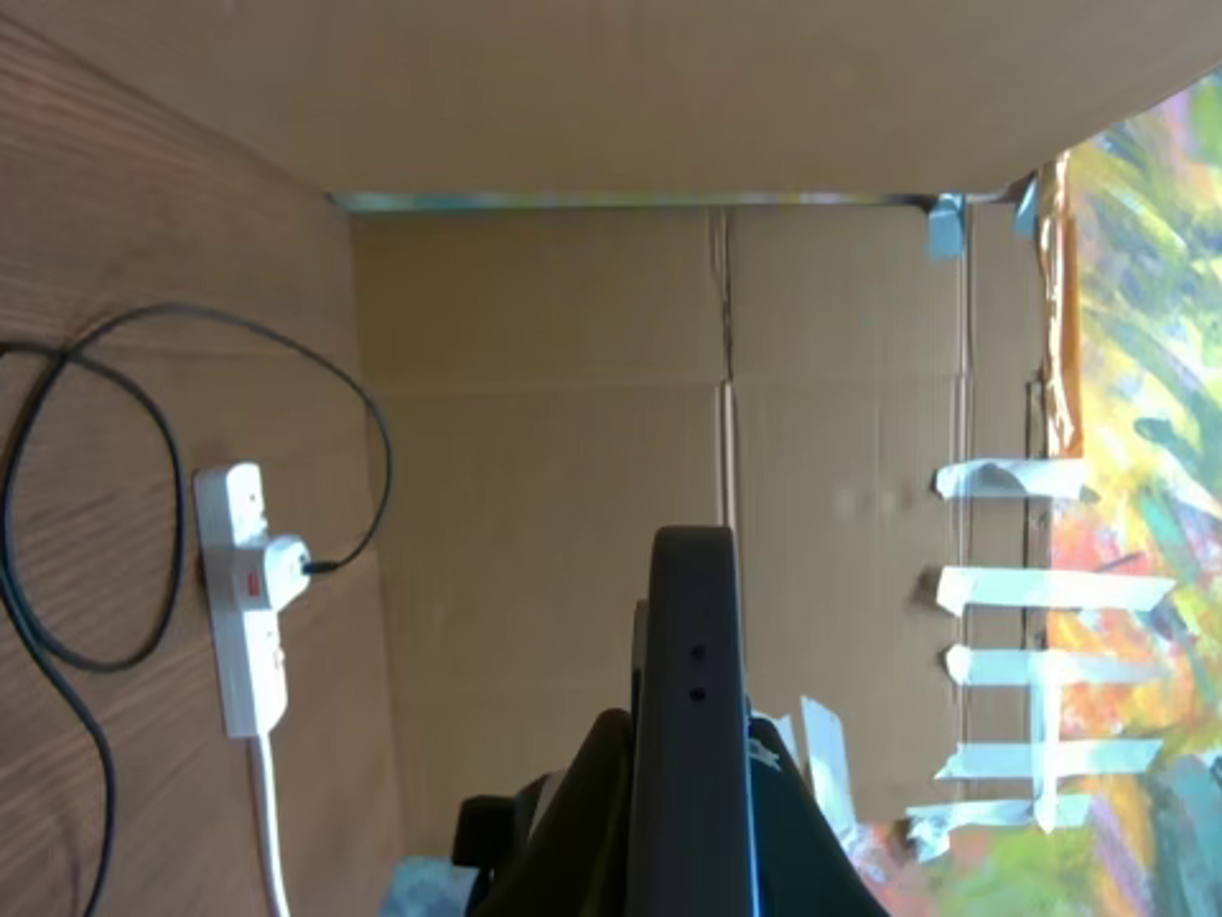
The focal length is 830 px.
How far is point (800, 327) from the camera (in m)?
1.009
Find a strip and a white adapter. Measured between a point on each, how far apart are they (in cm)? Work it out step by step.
Strip: pixel (1011, 480), depth ≈ 105.4 cm
White adapter: pixel (253, 561), depth ≈ 58.9 cm
Offset in the image plane ≈ 71.9 cm
Depth offset = 105.4 - 58.9 = 46.5 cm
Distance = √(offset in the image plane² + depth offset²) = √(71.9² + 46.5²) = 85.6 cm
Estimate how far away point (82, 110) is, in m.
0.482
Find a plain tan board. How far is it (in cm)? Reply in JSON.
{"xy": [869, 98], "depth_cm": 61.1}
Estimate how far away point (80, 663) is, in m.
0.454
